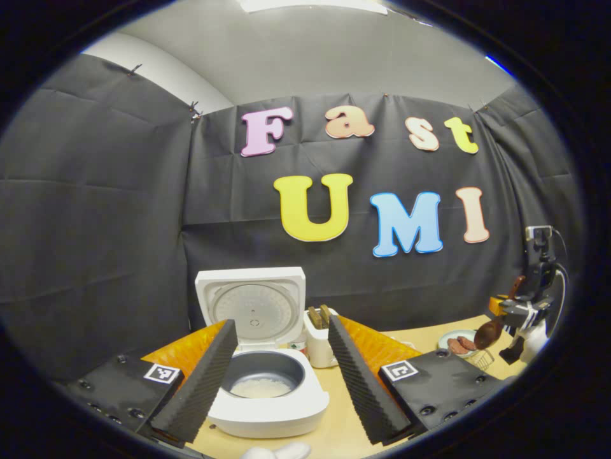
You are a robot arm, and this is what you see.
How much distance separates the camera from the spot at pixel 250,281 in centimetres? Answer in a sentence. Measured from the camera, the spot at pixel 250,281 is 42.8 cm away.
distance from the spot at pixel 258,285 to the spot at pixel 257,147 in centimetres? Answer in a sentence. As the crow flies, the spot at pixel 258,285 to the spot at pixel 257,147 is 86.4 cm.
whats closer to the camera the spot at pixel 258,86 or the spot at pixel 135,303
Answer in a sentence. Of the two, the spot at pixel 258,86 and the spot at pixel 135,303, the one nearest the camera is the spot at pixel 135,303.
